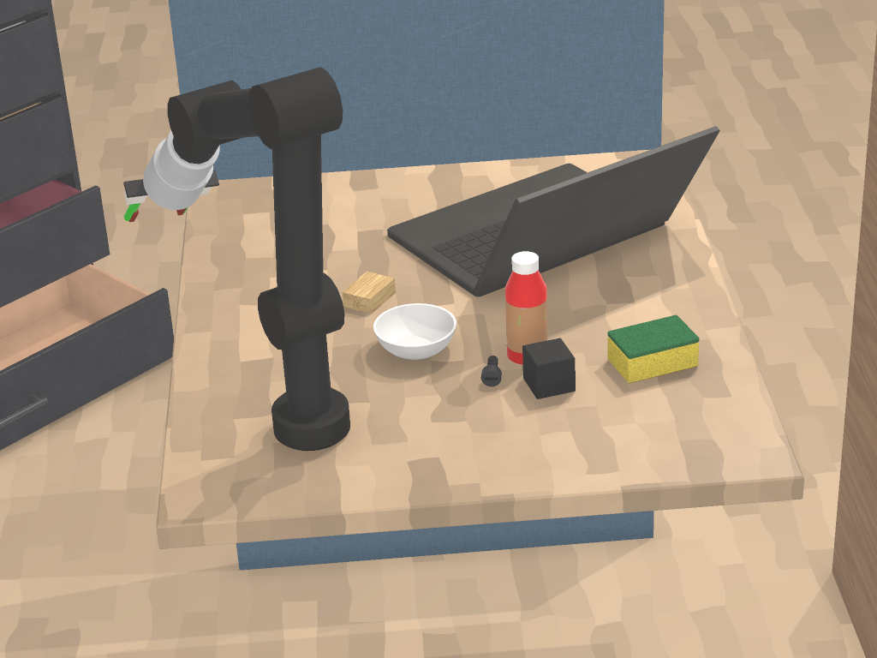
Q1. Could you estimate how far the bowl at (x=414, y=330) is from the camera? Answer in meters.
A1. 2.22 meters, roughly.

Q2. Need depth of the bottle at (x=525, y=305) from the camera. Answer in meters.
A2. Somewhere near 2.11 meters.

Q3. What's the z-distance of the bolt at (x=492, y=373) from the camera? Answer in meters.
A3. Roughly 2.11 meters from the viewpoint.

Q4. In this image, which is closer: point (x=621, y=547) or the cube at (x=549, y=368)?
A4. I'd say the cube at (x=549, y=368).

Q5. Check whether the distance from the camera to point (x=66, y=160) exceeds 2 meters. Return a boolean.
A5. true

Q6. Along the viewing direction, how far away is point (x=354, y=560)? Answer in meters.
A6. That's 3.12 meters.

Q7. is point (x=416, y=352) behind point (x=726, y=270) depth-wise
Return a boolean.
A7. false

